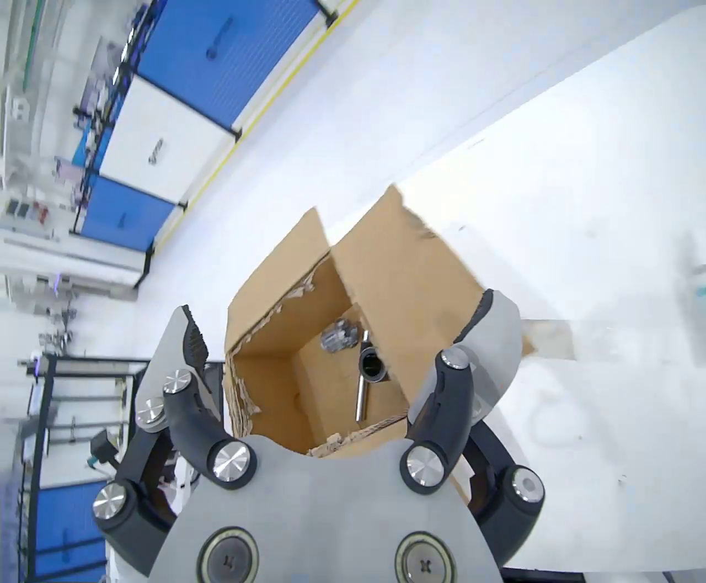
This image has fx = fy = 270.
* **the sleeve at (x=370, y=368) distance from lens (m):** 0.40
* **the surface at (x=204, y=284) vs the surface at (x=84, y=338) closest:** surface at (x=204, y=284)
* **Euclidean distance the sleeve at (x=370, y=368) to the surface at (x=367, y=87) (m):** 1.89
